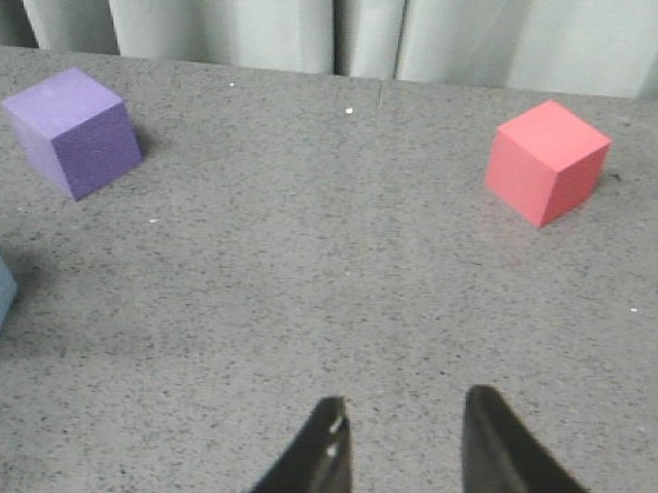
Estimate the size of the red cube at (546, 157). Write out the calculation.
Real size ≈ 8.2 cm
Endpoints: (513, 207), (574, 116)
Size in the image = √((574 - 513)² + (207 - 116)²) = 110 px
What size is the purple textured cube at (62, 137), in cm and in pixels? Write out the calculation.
Real size ≈ 8.0 cm
Endpoints: (28, 155), (125, 107)
Size in the image = √((125 - 28)² + (155 - 107)²) = 108 px
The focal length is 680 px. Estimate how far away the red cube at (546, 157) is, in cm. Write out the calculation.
Depth = focal length × real size / size in the image = 680 × 8.2 / 110 = 50.7 cm
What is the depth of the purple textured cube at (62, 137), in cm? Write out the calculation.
Depth = focal length × real size / size in the image = 680 × 8.0 / 108 = 50.4 cm
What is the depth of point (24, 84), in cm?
58.9
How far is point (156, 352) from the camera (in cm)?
42.9
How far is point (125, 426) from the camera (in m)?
0.397
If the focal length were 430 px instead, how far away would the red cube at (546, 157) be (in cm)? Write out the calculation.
Depth = focal length × real size / size in the image = 430 × 8.2 / 110 = 32.1 cm
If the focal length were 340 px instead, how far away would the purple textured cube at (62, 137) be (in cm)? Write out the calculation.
Depth = focal length × real size / size in the image = 340 × 8.0 / 108 = 25.2 cm
